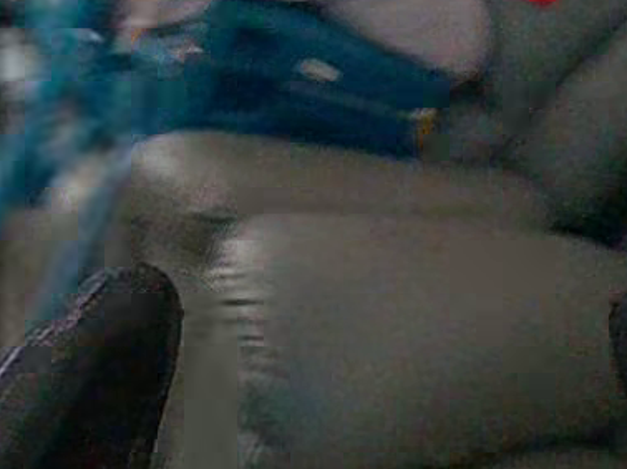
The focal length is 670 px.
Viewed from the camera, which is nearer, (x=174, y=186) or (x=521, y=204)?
(x=174, y=186)

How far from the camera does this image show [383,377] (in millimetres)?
496

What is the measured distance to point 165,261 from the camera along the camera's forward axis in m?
0.68

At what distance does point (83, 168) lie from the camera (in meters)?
0.82

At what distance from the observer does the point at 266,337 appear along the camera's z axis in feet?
1.57

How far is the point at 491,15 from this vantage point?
974 millimetres

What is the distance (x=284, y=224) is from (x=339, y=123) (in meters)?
0.32

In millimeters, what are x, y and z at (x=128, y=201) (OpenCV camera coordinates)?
(-185, -32, 682)

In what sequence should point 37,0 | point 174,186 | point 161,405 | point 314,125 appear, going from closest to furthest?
point 161,405 → point 174,186 → point 314,125 → point 37,0

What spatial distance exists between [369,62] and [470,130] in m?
0.25

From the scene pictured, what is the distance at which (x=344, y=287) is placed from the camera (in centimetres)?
52.1

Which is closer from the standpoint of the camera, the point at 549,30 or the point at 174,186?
the point at 174,186

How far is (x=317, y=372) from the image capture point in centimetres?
47.3

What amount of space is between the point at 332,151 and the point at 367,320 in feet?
1.05

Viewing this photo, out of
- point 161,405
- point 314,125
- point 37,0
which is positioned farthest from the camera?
point 37,0

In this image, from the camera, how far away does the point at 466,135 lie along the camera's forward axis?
3.292 ft

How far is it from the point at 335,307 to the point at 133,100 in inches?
15.93

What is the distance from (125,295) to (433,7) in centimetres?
83.6

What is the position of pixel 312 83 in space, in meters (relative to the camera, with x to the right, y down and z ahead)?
(0.000, -0.178, 0.804)

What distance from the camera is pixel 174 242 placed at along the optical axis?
2.115ft

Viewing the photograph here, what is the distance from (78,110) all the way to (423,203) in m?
0.48

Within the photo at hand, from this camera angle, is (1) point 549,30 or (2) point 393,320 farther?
(1) point 549,30

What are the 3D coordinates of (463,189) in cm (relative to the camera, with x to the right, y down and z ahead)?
(18.3, -5.3, 80.8)
